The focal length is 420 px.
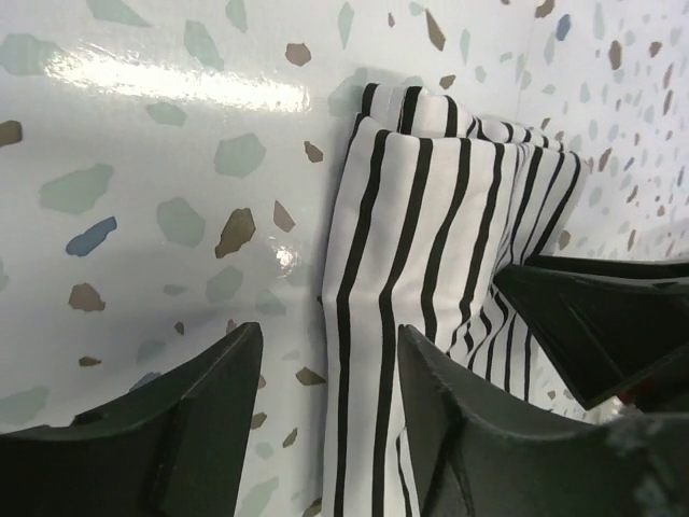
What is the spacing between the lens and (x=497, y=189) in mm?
175

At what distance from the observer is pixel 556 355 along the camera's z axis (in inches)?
8.33

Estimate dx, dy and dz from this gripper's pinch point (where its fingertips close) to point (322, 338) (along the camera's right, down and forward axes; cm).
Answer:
(-0.5, 1.1, 4.5)

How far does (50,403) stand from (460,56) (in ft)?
0.707

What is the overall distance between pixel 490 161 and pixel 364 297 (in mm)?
75

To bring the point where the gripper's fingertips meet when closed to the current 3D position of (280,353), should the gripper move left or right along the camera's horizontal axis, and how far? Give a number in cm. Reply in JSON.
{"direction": "left", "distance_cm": 2.2}

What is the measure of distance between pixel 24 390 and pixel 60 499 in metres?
0.102

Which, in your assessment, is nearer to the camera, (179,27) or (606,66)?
(179,27)

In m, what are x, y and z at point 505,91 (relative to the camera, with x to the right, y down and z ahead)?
(0.083, -0.092, 0.224)

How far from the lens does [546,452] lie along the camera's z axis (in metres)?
0.044

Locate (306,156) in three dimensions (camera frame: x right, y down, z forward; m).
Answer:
(-0.018, -0.041, 0.164)

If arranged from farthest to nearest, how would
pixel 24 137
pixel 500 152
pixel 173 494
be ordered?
1. pixel 500 152
2. pixel 24 137
3. pixel 173 494

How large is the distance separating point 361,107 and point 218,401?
12.6 centimetres

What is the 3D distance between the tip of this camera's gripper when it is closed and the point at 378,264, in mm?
39

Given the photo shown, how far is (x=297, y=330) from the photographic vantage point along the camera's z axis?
18.3cm

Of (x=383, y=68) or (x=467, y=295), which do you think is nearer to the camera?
(x=383, y=68)

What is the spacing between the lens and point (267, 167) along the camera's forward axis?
15.5 cm

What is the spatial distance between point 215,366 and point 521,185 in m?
0.178

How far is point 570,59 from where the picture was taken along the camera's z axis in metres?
0.252

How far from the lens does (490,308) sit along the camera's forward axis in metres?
0.246

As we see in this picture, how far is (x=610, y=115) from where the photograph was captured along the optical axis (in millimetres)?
299

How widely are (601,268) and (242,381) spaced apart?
0.216 metres

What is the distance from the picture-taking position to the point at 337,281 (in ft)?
0.582

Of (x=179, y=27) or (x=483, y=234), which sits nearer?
(x=179, y=27)

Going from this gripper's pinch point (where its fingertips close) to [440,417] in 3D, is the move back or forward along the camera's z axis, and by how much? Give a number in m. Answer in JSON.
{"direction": "back", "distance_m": 0.064}

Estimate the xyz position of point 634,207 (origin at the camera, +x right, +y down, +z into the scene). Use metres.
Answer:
(0.251, -0.048, 0.368)

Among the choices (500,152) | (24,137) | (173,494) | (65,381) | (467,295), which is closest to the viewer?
(173,494)
